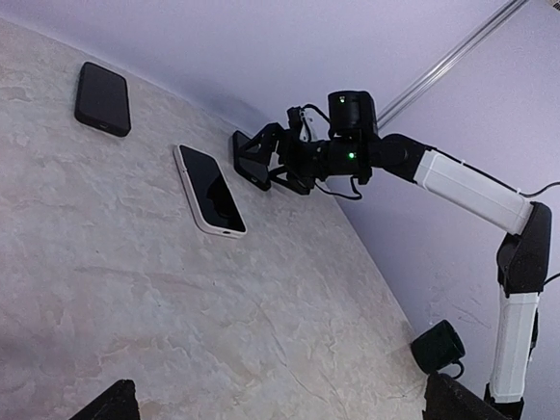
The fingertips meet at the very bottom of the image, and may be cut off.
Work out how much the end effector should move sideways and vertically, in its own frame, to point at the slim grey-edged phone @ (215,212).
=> left by 75 mm / down by 71 mm
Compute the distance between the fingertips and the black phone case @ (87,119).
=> about 374 mm
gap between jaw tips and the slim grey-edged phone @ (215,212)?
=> about 331 mm
